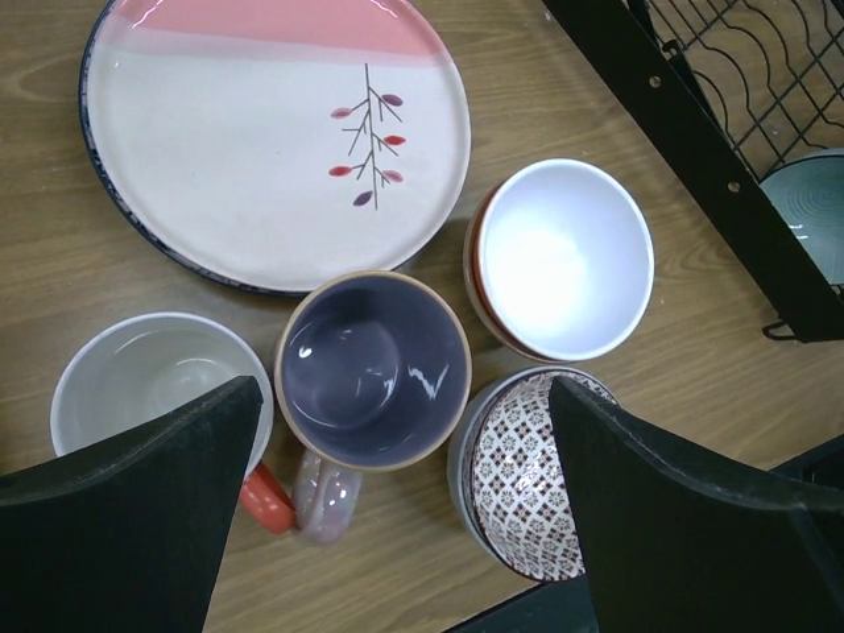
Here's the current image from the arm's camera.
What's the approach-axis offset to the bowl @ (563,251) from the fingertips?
6.7 inches

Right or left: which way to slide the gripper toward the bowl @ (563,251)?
Right

